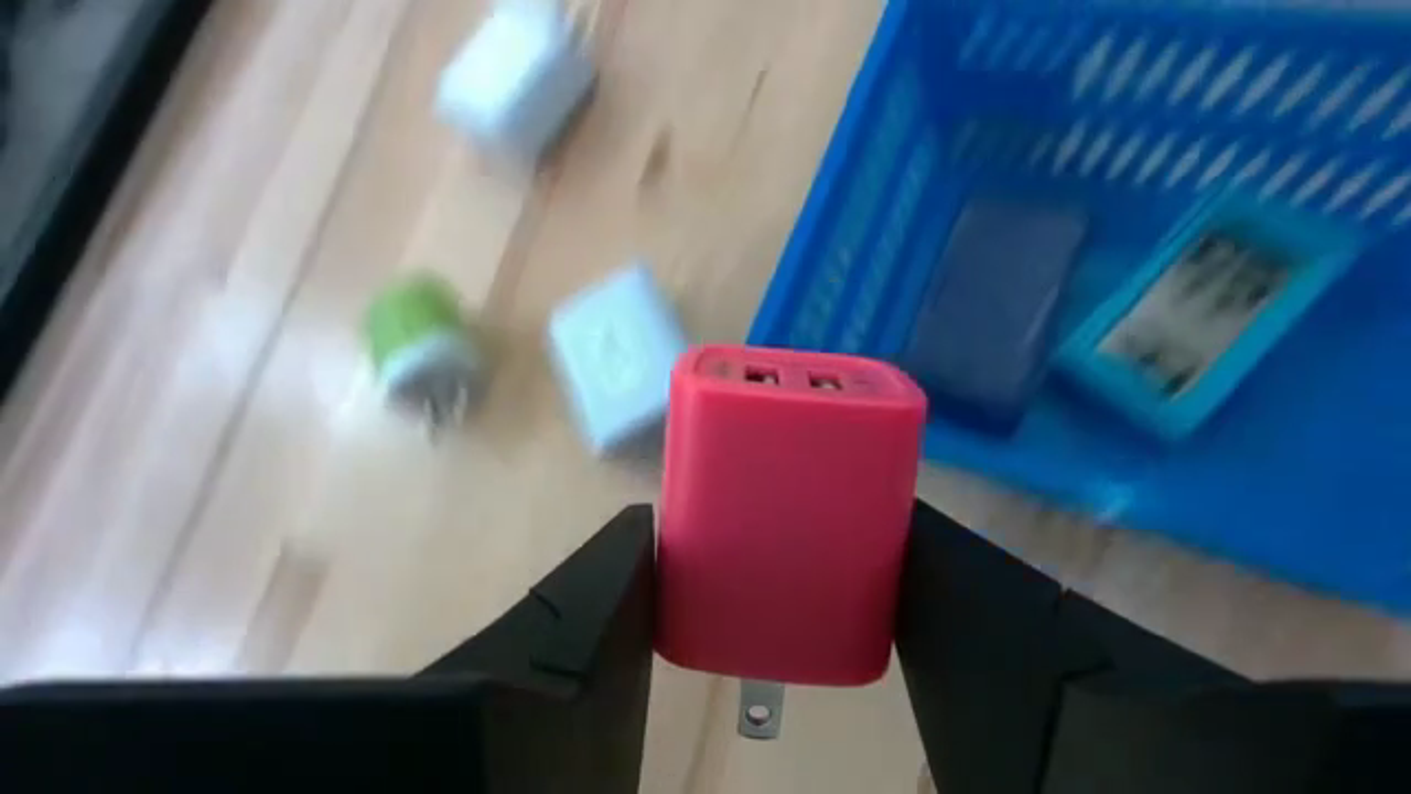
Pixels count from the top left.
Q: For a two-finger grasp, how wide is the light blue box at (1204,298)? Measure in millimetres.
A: 34 millimetres
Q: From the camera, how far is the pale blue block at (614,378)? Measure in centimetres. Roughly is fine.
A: 20 centimetres
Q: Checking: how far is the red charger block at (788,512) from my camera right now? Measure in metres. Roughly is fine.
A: 0.09 metres
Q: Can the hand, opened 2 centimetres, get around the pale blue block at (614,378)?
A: no
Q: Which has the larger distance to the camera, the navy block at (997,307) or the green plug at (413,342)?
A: the green plug
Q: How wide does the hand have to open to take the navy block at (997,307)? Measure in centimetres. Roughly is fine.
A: 3 centimetres
